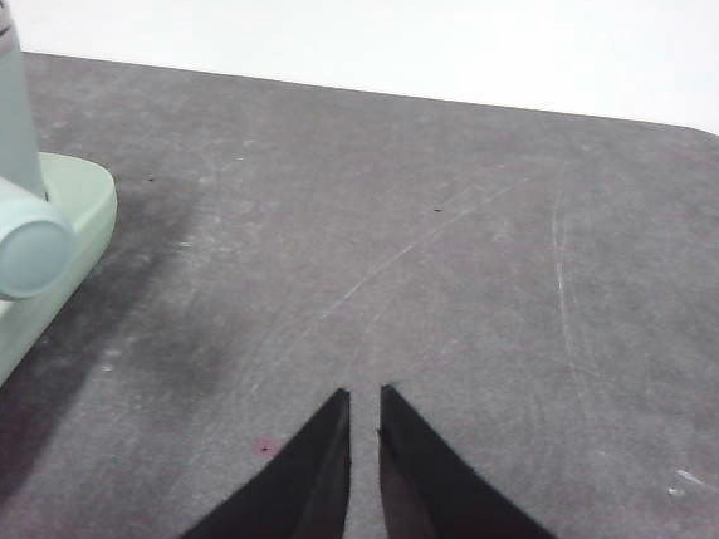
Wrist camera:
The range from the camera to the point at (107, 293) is 32.2 cm.
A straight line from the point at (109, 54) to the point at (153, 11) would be 7.7 cm long.
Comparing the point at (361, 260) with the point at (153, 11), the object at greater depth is the point at (153, 11).
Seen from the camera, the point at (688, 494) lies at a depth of 25.2 cm.
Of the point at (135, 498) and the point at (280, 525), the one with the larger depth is the point at (135, 498).
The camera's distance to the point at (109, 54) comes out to 67.4 cm.
